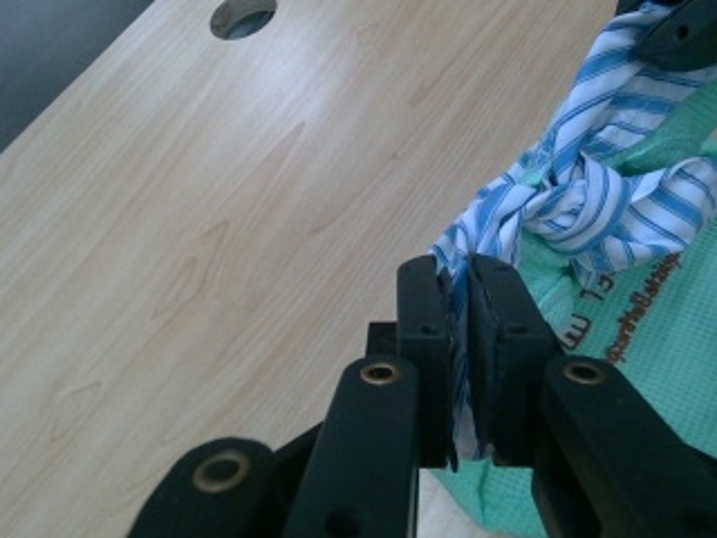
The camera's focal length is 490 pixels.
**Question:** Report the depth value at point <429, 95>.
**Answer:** The camera is 26.5 cm from point <429, 95>.

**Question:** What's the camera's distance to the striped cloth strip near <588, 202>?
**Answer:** Maybe 9.5 cm.

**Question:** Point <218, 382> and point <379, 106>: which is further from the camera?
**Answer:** Looks like point <379, 106>.

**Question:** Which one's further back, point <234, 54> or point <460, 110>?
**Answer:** Point <234, 54> lies farther out.

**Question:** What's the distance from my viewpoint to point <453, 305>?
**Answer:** Approximately 9.4 cm.

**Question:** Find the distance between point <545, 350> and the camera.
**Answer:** That's 7.3 cm.

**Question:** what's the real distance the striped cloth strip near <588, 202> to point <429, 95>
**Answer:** Just about 18.9 cm.

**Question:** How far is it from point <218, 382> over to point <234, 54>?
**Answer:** That's roughly 21.4 cm.

